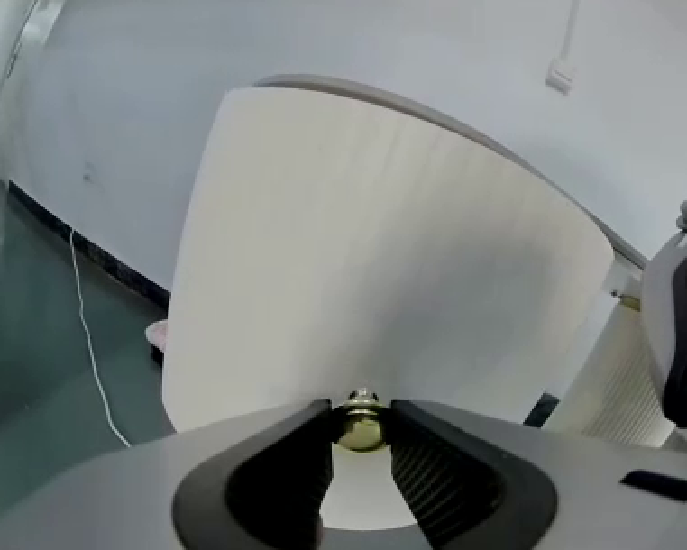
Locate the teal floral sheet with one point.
The camera can't see the teal floral sheet from here.

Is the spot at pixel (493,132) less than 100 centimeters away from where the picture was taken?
yes

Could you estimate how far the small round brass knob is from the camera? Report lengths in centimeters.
approx. 10.1 centimeters

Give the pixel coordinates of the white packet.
No white packet in view, so I can't say.

